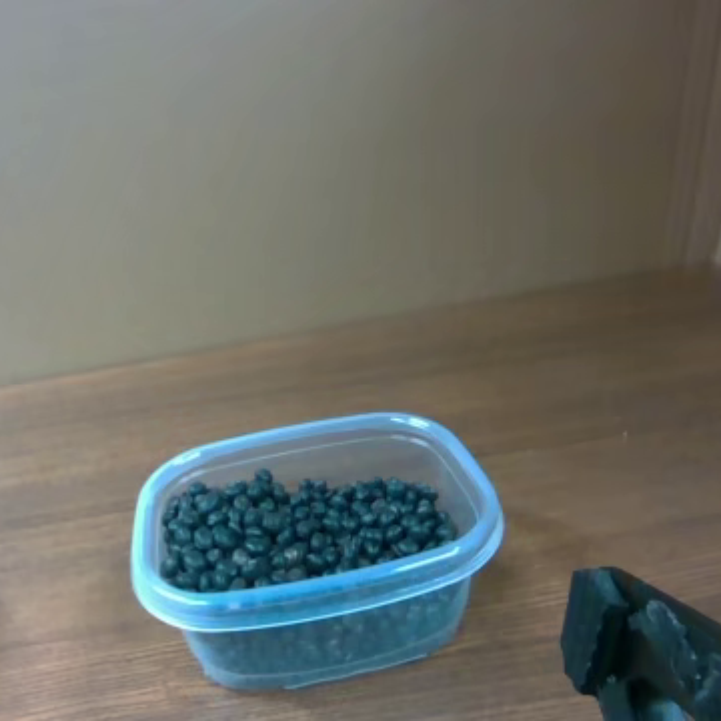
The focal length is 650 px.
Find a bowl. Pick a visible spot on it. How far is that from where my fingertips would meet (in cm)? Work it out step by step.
Where the fingertips would meet: at (270, 597), depth ~ 9.5 cm
Bowl: at (321, 629), depth ~ 26.0 cm
Ahead = object depth - fingertip depth = 26.0 - 9.5 = 16.5 cm
Right of the fingertips ~ 2.0 cm
Down from the fingertips ~ 7.4 cm
Distance = sqrt(ahead**2 + right**2 + down**2) = sqrt(16.5**2 + 2.0**2 + 7.4**2) = 18.2 cm
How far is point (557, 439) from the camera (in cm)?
42.8
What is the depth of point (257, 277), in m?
0.614
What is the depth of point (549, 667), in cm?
28.1
